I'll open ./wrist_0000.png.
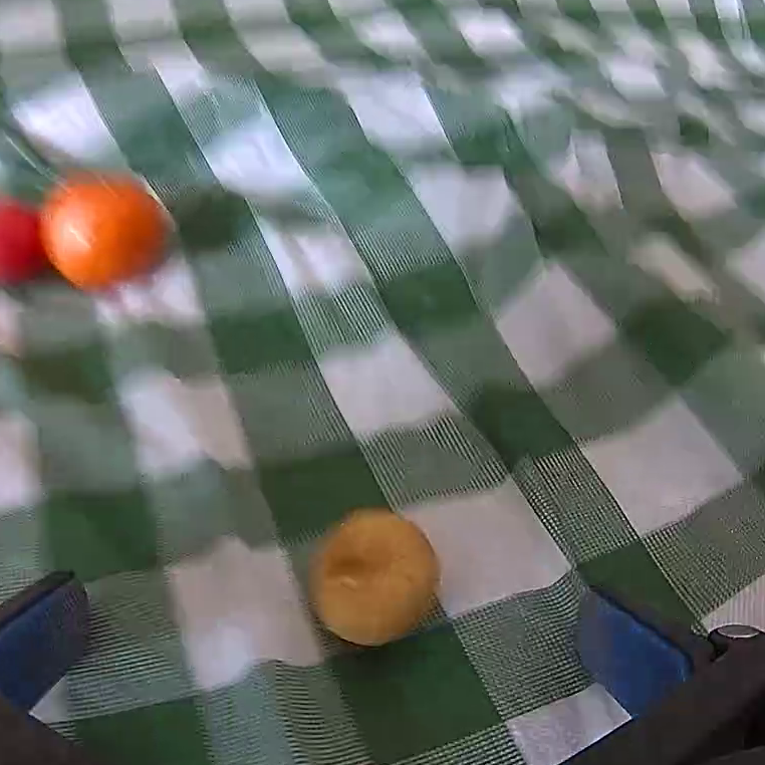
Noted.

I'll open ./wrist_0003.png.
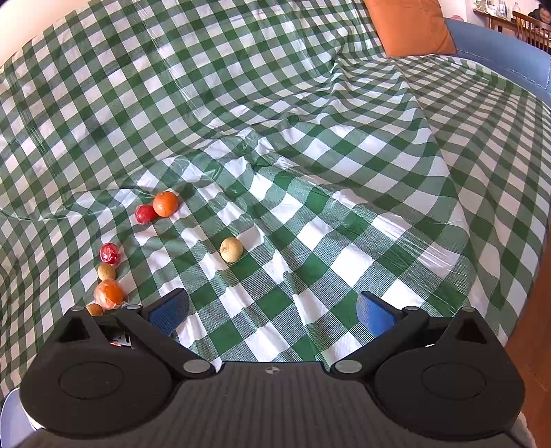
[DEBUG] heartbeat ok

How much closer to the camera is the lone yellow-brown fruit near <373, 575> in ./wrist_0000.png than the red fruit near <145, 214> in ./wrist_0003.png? 20.3 cm
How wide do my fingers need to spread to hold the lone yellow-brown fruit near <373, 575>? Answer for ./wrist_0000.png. 2.7 cm
